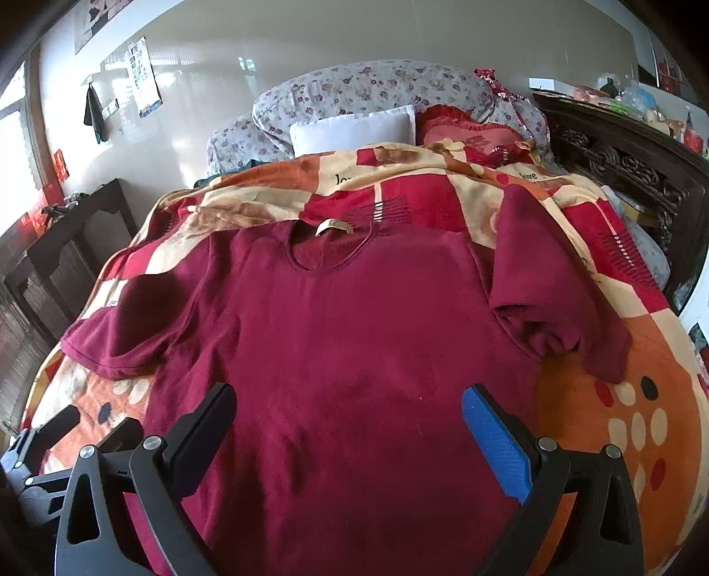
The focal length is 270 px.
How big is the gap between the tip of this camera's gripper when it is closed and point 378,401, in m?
0.07

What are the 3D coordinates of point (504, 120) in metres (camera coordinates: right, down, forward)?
(0.553, -0.660, 0.682)

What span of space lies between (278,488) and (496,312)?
20.7 centimetres

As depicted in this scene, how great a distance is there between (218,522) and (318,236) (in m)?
0.31

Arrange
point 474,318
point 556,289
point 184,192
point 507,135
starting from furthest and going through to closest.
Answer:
point 507,135 > point 184,192 > point 474,318 > point 556,289

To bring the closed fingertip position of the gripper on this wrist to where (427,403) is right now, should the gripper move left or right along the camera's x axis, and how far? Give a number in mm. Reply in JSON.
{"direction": "right", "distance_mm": 53}

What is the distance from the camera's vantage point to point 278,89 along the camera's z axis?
74.6cm

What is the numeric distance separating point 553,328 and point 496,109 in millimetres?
953

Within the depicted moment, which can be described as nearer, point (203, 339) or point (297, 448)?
point (297, 448)

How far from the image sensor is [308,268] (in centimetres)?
28.2

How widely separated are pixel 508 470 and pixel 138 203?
2044 millimetres

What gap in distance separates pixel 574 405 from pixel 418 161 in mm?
481

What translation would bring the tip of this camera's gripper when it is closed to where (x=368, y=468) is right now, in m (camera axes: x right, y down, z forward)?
(0.011, 0.069, 0.025)

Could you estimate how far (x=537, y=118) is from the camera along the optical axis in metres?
0.65

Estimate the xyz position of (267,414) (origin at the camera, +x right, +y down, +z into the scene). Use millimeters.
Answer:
(-64, 85, 193)

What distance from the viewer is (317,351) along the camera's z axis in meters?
0.22

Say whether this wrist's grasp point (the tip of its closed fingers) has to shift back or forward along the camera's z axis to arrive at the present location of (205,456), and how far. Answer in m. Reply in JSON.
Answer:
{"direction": "back", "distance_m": 0.056}

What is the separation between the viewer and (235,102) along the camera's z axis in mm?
949

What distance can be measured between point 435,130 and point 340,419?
2.879 feet

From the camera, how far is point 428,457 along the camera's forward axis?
152 mm

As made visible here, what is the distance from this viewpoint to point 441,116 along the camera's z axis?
0.70 m

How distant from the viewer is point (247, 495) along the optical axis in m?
0.14

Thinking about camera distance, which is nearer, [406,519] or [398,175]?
[406,519]

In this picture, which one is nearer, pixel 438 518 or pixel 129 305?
pixel 438 518

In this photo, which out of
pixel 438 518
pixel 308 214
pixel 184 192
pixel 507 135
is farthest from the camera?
pixel 507 135

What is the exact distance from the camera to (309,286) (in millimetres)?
267

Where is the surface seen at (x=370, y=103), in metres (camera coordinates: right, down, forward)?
(0.069, -0.675, 0.724)
